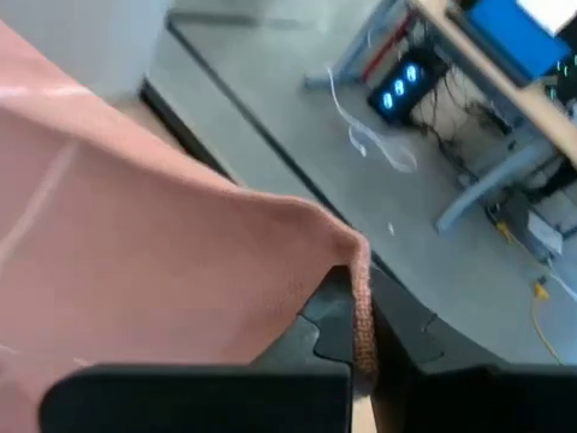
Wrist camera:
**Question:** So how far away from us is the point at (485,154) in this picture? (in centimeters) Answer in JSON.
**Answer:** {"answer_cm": 331}

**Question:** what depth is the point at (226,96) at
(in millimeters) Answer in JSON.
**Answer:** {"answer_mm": 2063}

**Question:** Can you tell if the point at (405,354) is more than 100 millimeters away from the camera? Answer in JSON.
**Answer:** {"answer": false}

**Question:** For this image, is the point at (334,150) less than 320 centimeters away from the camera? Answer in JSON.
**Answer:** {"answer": true}

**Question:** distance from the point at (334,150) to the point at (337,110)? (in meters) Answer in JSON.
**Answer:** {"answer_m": 0.46}

